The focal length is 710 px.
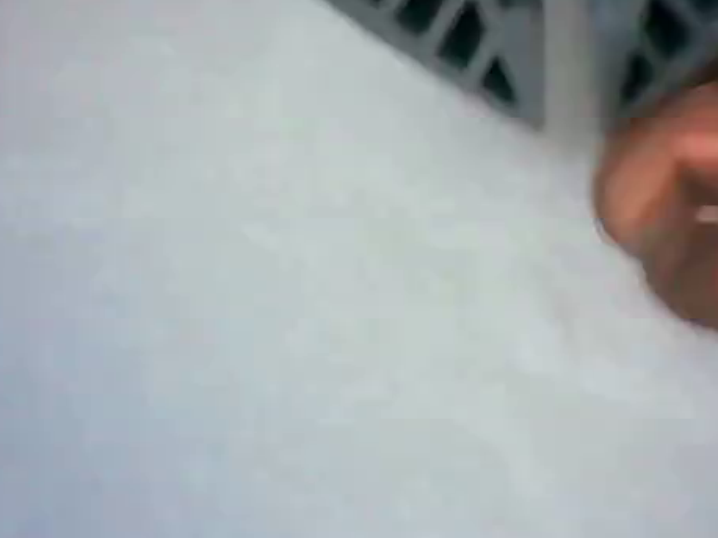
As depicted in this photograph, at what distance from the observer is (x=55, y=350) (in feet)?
0.45

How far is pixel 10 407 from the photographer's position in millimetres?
143

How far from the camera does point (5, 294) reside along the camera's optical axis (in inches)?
5.14

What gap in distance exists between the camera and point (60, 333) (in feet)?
0.45

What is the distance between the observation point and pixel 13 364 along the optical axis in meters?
0.14

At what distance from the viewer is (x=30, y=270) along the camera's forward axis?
0.13m

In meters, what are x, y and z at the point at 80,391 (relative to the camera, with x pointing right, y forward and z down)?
(-0.056, 0.143, 0.025)

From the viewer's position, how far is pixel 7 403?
0.467ft

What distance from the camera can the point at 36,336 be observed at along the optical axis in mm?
135

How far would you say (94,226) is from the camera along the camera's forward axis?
126mm
